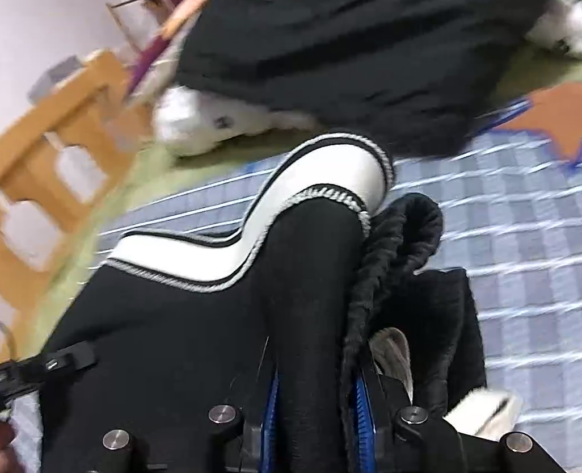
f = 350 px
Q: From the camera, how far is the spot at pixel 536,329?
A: 18.7 cm
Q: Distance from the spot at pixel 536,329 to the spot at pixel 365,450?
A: 19.2 cm
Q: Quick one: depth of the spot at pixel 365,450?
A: 6.6 cm
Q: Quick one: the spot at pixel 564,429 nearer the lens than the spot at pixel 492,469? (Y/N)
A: N
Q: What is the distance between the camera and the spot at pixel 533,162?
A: 28.1 cm
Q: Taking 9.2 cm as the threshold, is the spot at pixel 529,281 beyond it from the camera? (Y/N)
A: Y
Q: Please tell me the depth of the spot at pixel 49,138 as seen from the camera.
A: 78.8 cm
